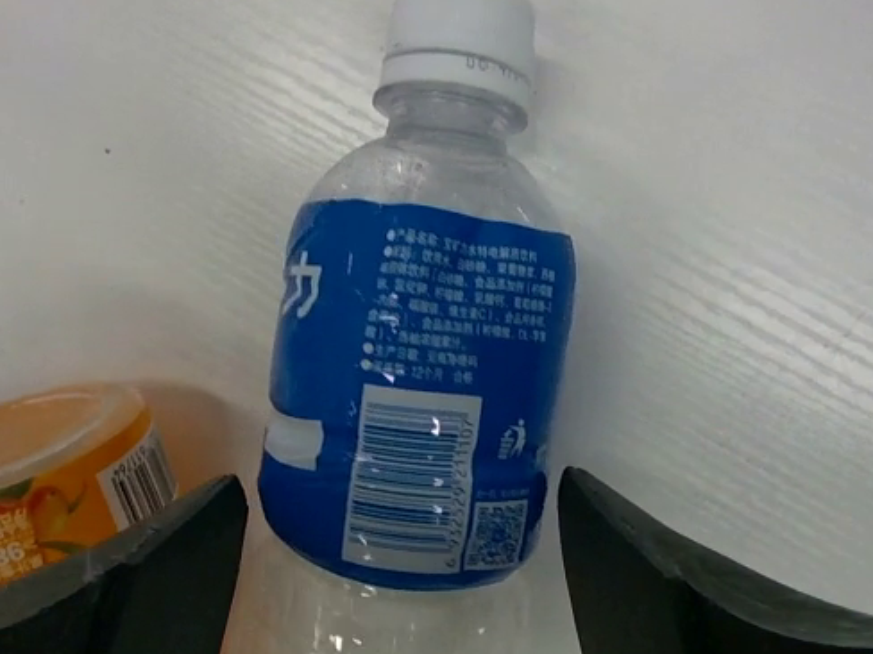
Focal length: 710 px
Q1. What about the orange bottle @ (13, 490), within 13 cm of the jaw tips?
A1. Yes

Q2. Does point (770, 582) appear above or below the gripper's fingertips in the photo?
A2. Below

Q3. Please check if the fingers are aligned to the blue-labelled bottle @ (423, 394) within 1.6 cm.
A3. No

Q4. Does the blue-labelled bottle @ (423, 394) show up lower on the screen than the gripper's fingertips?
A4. No

